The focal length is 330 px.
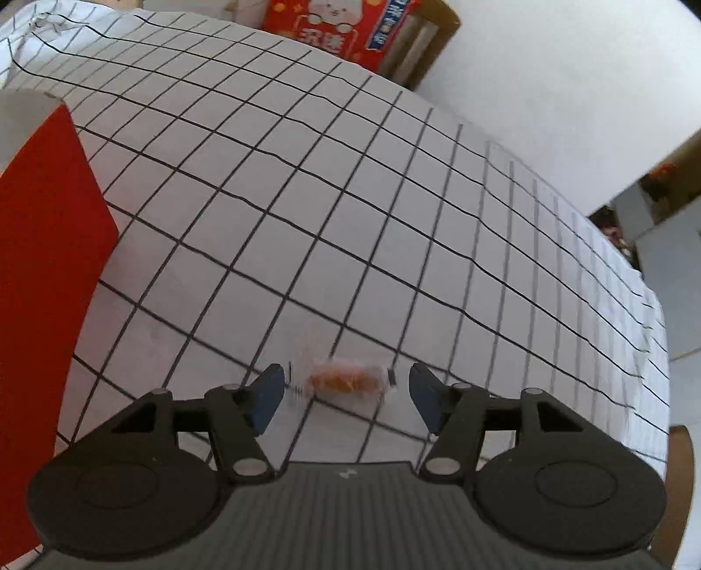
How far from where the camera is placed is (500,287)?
0.249m

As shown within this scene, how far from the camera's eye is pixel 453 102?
32.99 inches

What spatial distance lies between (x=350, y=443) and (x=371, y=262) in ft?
0.376

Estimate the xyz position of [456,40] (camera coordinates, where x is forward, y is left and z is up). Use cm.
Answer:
(66.1, -29.1, 68.7)

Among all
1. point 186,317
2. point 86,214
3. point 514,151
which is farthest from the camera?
point 514,151

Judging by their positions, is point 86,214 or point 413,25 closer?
point 86,214

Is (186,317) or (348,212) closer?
(186,317)

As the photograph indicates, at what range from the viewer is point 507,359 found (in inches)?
8.93

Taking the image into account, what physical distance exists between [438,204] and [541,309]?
5.23 inches

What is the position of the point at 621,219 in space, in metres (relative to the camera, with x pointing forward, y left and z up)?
(1.880, -2.141, 0.586)

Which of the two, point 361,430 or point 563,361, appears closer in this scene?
point 361,430

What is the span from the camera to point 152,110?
0.674 ft

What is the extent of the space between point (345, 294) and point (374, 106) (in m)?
0.202

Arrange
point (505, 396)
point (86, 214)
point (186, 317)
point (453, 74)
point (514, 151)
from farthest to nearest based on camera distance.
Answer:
1. point (514, 151)
2. point (453, 74)
3. point (505, 396)
4. point (186, 317)
5. point (86, 214)

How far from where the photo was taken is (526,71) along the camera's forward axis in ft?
2.171

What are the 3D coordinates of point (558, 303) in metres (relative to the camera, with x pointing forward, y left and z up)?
(0.272, -0.203, -0.009)

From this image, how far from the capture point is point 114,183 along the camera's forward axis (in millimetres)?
176

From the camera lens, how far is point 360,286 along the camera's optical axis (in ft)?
0.683

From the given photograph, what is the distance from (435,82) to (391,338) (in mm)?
909

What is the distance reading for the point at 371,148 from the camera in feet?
0.847

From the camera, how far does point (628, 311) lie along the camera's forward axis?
0.329 m

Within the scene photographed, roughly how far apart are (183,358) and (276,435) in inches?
2.53

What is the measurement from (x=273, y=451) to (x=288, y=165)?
0.190m
